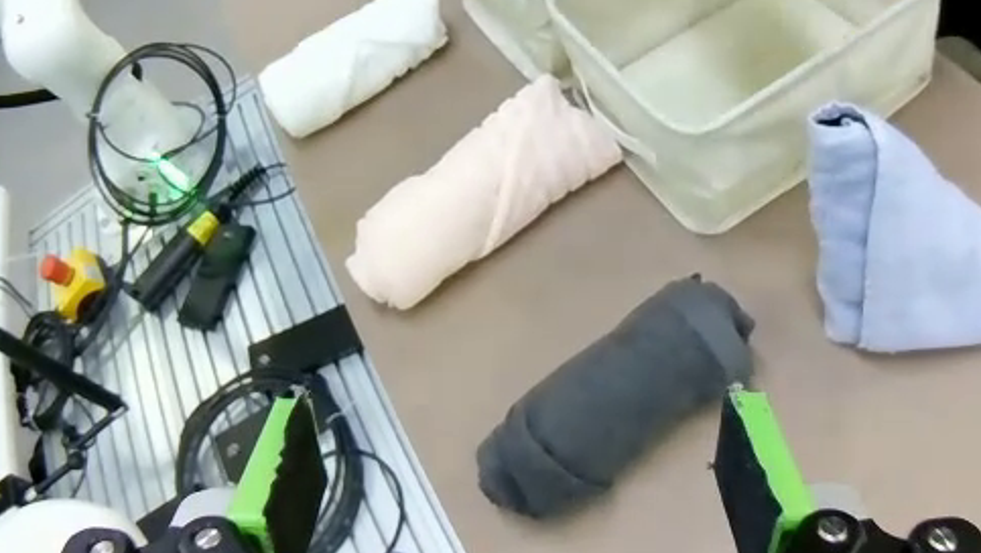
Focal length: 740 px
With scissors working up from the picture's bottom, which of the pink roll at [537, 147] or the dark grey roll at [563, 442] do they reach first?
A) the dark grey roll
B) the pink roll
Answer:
A)
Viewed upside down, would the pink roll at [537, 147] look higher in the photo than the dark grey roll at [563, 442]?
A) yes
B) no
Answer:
B)
